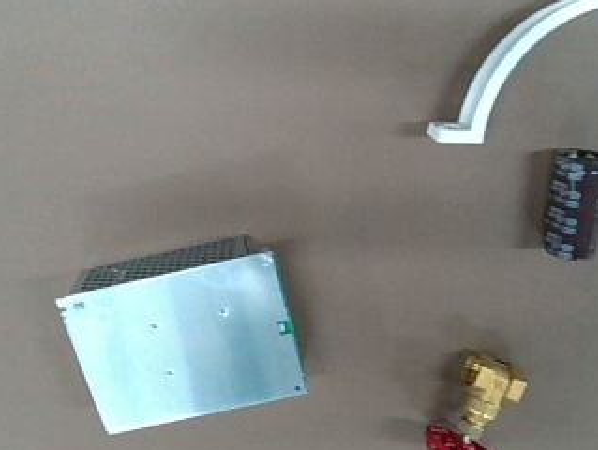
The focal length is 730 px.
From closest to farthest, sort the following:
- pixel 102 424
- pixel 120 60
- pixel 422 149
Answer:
pixel 120 60, pixel 422 149, pixel 102 424

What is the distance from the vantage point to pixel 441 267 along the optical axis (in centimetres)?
46.7

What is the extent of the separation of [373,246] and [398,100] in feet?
0.30

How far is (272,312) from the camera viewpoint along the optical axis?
0.43 metres

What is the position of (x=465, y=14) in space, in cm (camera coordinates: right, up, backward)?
(9.4, 11.9, -41.6)

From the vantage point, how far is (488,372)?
47.0cm

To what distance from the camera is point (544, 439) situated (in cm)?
51.6

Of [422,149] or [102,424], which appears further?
[102,424]

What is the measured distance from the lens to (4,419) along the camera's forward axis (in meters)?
0.49

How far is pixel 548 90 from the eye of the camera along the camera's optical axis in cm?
43.3

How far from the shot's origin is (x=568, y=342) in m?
0.49

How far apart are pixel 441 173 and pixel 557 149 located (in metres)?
0.07

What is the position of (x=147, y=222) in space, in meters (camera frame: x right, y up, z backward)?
(-0.094, 0.002, -0.446)

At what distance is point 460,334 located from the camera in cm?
48.4

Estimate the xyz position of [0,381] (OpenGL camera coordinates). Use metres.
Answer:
(-0.201, -0.105, -0.478)

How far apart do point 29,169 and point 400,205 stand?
226 mm

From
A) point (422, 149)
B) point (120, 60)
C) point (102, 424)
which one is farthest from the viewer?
point (102, 424)

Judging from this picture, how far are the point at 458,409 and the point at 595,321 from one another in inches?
4.27

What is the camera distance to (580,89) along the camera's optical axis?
1.423ft

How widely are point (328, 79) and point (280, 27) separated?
0.04 m

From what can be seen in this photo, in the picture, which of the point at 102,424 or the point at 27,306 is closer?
the point at 27,306

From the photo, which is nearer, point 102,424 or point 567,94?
point 567,94
